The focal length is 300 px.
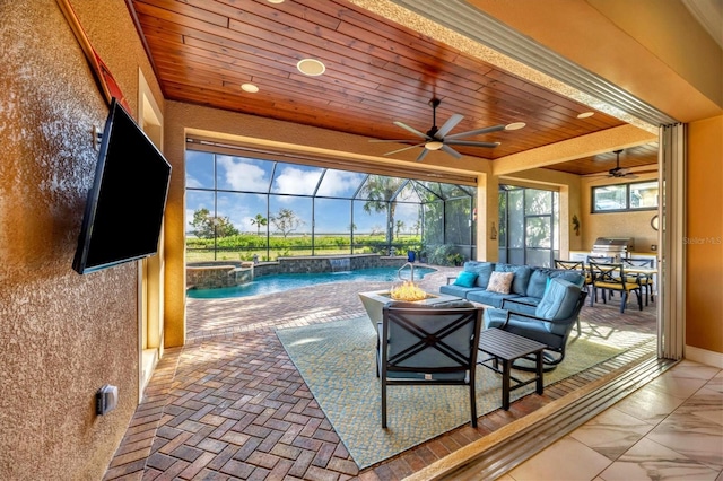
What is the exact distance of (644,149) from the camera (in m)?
5.97

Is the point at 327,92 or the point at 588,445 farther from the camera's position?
the point at 327,92

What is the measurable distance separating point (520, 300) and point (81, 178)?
4.68 m

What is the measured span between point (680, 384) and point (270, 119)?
539 centimetres

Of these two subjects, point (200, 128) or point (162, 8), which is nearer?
point (162, 8)

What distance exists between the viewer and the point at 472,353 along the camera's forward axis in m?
2.14

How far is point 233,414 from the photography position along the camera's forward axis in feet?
7.53

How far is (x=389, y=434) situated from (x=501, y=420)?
0.86m

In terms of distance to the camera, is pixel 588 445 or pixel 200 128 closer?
pixel 588 445

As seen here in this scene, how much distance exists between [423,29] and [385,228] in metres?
11.9

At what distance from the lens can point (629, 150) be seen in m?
6.05

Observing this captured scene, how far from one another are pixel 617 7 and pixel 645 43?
427 mm

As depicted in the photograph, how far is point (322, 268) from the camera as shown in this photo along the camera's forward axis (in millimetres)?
11414

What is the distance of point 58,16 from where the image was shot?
1156 mm

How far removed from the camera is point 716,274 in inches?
123

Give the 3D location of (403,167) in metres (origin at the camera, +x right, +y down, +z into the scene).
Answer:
(0.82, -1.40, 5.71)

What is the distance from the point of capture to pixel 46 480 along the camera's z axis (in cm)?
111

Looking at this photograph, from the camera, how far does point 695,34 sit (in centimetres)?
253

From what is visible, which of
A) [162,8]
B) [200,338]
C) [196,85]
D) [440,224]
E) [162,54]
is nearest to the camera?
[162,8]

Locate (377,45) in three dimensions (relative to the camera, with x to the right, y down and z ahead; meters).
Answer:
(0.14, -1.67, 2.54)

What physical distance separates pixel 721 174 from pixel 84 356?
17.9ft

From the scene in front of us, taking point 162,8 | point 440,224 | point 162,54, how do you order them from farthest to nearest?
point 440,224
point 162,54
point 162,8

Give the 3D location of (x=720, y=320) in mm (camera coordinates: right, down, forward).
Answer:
(3765, 836, 3113)
